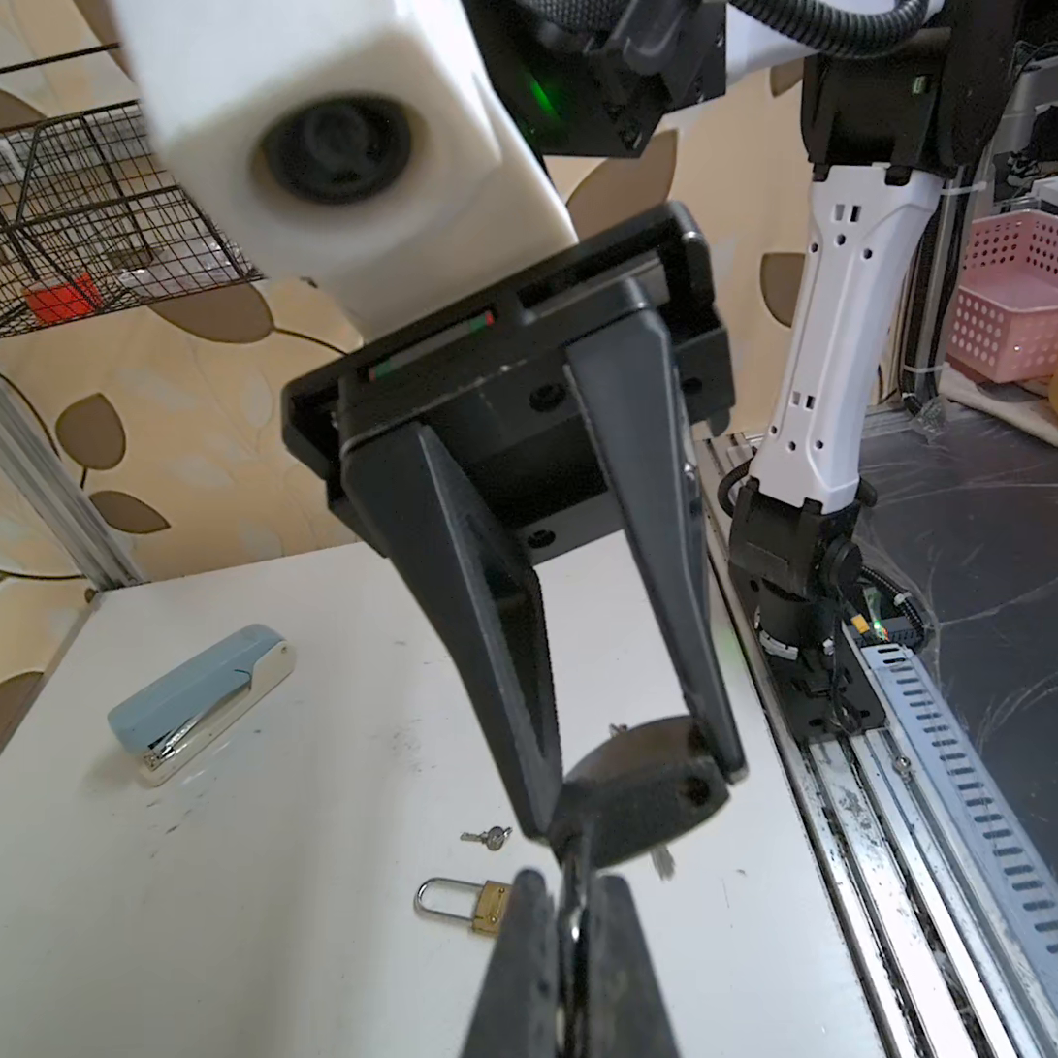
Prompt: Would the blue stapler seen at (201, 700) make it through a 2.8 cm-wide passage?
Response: no

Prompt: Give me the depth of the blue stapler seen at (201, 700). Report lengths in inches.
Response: about 22.3 in

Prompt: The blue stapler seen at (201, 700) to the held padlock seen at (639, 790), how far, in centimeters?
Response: about 57.4 cm

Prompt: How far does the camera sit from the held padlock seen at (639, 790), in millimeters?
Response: about 109 mm

